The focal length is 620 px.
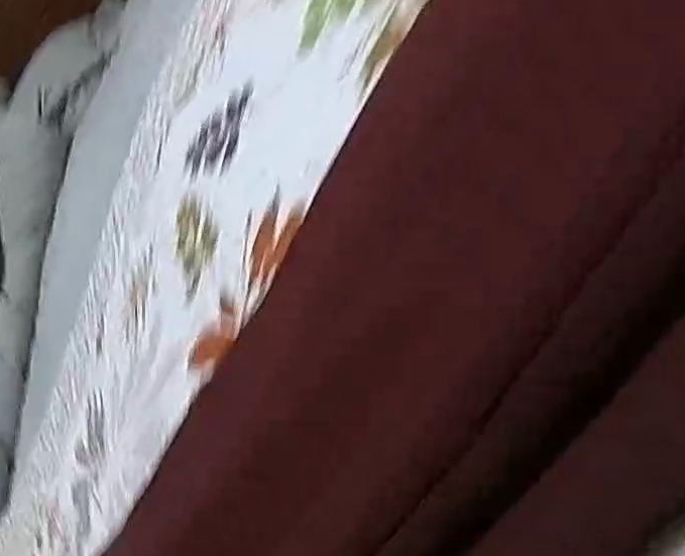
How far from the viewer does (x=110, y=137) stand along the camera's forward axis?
102.5cm

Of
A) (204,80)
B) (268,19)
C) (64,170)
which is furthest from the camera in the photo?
(64,170)

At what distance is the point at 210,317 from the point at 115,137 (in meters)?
0.765

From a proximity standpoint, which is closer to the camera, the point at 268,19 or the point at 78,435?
the point at 268,19

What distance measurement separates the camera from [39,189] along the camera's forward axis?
4.480 ft

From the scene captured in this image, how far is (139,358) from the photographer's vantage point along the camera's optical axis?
44.0cm

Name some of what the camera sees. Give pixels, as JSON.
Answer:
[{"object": "pants", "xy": [491, 228]}]

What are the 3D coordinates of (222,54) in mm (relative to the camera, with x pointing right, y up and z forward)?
(-92, 187, 487)

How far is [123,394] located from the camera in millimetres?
457

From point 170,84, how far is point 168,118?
0.072 meters

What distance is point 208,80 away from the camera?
497 millimetres

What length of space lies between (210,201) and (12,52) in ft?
6.046

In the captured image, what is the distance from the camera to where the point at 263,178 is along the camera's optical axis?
0.326 meters

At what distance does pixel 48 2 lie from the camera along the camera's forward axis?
1734 mm

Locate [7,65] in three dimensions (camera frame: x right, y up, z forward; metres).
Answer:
(-1.059, 0.774, 1.790)

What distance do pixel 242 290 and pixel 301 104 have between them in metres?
0.100

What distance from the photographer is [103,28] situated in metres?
1.569

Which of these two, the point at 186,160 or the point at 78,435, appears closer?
the point at 186,160
